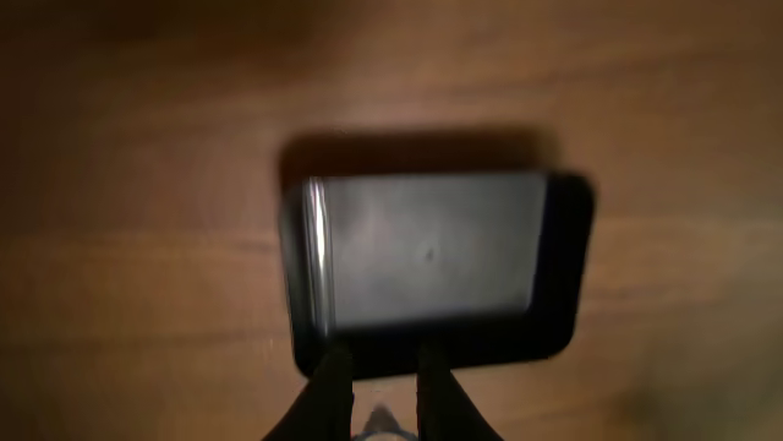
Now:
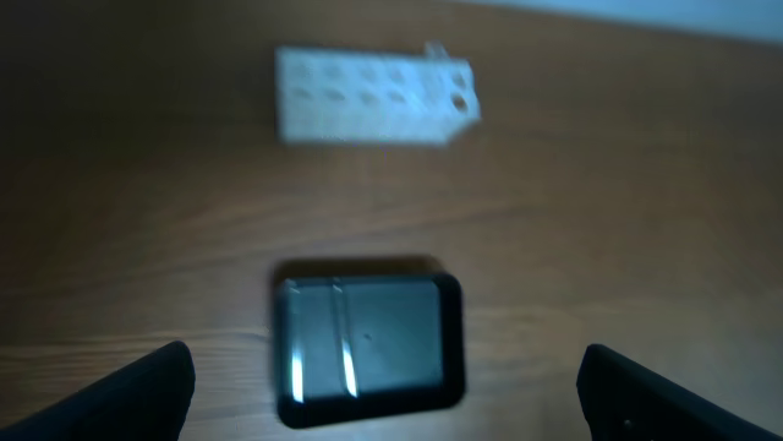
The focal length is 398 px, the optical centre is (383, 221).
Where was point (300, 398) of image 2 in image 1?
[323, 330]
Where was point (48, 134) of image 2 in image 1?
out of view
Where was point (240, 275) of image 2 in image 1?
[229, 153]
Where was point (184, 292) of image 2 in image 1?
[142, 178]
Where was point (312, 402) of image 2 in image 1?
[340, 333]
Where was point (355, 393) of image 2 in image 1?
[406, 322]
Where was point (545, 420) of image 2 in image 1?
[649, 361]
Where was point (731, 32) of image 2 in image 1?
out of view
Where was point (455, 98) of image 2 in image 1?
out of view
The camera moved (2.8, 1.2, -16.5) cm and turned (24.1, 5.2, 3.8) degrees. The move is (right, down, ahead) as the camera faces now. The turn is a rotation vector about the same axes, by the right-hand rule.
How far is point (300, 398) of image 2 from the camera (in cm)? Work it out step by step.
In image 1: (323, 330)
Lens distortion: small
Corrected for the turn = (323, 330) rotated by (-24.1, -5.2, -3.8) degrees = (281, 560)
Parallax in y = 560 - 398 = 162 px
Pixels from centre = 560 - 221 = 339 px
Depth = (focal length * move down - pixels from centre * move ahead) / parallax = (398 * 1.2 - 339 * (-16.5)) / 162 = (477.6 - (-5593.5)) / 162 = 6071.1 / 162 = 37.5 cm
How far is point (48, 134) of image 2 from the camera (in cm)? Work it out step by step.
In image 1: out of view, so can't triangulate
Depth by eye ≈ 35.4 cm
